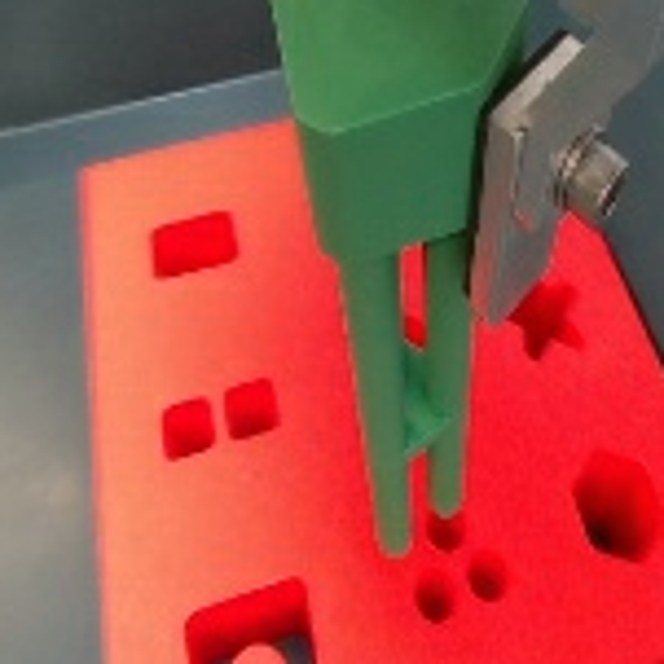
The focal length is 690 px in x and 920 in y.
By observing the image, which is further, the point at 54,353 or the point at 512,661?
the point at 54,353

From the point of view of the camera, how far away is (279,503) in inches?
10.16

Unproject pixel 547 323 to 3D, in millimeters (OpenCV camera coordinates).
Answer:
(101, -3, 315)

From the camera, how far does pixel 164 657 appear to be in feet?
0.77

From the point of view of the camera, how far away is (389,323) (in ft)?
0.52

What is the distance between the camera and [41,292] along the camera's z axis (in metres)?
0.36

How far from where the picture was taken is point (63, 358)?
1.136 feet

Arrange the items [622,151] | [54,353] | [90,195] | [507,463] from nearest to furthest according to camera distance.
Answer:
1. [507,463]
2. [90,195]
3. [54,353]
4. [622,151]

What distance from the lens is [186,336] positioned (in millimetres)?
291

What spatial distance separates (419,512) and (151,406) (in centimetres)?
10.9

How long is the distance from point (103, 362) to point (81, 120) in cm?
17.8

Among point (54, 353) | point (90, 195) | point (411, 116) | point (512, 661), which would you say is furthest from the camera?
point (54, 353)

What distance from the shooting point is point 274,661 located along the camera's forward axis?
0.765 ft

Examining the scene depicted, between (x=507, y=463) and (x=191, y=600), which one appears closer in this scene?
(x=191, y=600)

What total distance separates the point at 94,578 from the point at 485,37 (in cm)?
25.2

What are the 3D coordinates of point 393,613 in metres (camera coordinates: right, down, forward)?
(0.022, 0.074, 0.240)

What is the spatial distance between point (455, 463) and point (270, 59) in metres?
0.28

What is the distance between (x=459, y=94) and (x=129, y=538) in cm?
19.0

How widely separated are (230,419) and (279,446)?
0.085 ft

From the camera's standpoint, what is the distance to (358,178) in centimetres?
11.7

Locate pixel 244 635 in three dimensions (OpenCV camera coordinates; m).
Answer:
(-0.033, 0.087, 0.265)

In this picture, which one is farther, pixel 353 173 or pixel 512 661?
pixel 512 661

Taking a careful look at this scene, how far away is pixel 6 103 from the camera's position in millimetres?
406
